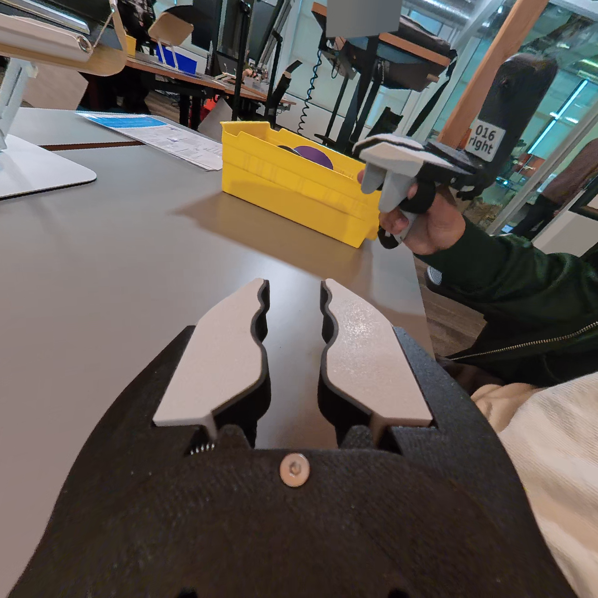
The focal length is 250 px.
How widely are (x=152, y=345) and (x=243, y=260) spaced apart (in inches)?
5.98

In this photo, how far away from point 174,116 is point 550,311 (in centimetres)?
496.2

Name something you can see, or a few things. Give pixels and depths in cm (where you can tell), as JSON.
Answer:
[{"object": "purple tape roll", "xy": [314, 157]}, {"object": "yellow bin", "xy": [291, 191], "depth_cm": 40.3}, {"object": "printed sheet", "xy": [162, 135], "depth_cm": 57.0}, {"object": "grey table", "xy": [129, 258], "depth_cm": 24.8}]

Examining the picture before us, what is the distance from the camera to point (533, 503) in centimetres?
19.9

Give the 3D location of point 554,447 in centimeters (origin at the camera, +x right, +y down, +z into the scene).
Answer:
(22.5, 13.1, 22.0)

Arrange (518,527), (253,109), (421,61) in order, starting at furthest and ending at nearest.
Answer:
1. (253,109)
2. (421,61)
3. (518,527)

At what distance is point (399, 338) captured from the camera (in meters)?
0.087

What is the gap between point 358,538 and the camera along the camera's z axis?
4.1 centimetres

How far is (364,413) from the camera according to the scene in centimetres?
6.5

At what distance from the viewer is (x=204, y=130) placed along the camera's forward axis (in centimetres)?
288.0

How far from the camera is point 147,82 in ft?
6.007

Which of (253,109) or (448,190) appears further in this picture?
(253,109)

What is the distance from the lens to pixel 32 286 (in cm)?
19.2

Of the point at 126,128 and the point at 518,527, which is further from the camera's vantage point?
the point at 126,128

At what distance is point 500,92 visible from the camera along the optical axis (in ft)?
0.767

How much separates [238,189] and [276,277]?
8.67 inches

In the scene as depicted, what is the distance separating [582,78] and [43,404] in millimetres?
6793

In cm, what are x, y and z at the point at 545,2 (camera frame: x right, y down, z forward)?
(177.1, -213.2, 180.3)
